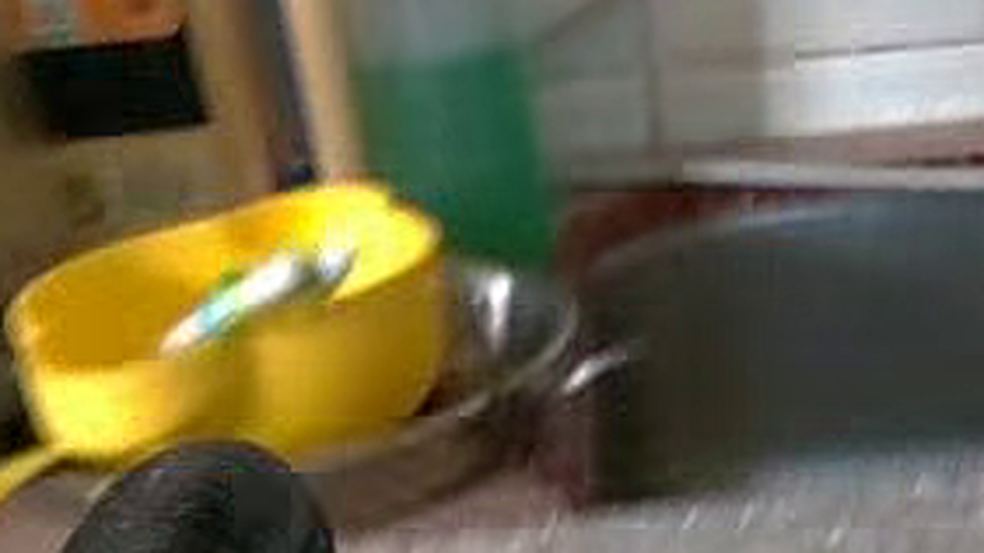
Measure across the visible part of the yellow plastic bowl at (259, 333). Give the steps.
Real size ≈ 10.0 cm
Endpoints: (30, 399), (440, 282)
Apparent size = √((440 - 30)² + (399 - 282)²) = 426 px
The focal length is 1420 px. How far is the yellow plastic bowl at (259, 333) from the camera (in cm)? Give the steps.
Distance = focal length × real size / apparent size = 1420 × 10.0 / 426 = 33.3 cm
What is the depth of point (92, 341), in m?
0.374
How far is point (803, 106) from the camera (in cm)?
68.8
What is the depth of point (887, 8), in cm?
67.1
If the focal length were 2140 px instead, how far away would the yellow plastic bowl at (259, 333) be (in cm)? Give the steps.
Distance = focal length × real size / apparent size = 2140 × 10.0 / 426 = 50.2 cm
